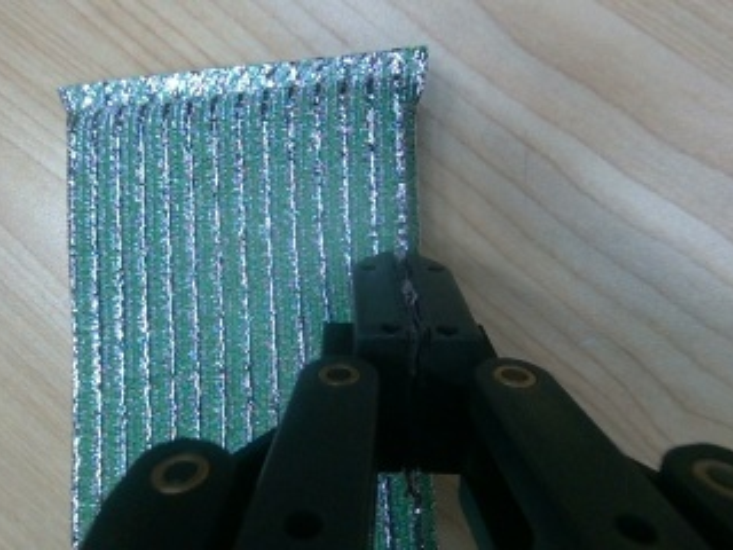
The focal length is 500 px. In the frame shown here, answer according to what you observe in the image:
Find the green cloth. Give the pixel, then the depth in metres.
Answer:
(216, 264), 0.110 metres

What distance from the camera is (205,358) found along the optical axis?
111 mm

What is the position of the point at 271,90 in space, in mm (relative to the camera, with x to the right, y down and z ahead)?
(-21, -41, 109)

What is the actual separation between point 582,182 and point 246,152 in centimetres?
8.1

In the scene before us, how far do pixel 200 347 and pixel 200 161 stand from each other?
42 millimetres

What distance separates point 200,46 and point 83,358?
8.5 cm

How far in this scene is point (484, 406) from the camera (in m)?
0.069

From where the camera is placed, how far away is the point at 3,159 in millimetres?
135

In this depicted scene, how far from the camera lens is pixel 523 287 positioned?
0.125 meters

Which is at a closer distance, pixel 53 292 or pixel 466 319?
pixel 466 319

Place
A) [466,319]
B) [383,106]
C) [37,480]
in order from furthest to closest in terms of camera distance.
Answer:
[37,480]
[383,106]
[466,319]

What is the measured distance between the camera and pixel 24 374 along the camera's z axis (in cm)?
13.3

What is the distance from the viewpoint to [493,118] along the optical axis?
0.414 ft

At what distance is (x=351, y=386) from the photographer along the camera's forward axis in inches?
2.85

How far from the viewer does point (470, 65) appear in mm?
127

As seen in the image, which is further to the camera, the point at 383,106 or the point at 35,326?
the point at 35,326

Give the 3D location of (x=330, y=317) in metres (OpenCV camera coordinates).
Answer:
(-0.008, 0.009, 0.109)

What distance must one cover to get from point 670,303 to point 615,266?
15 mm
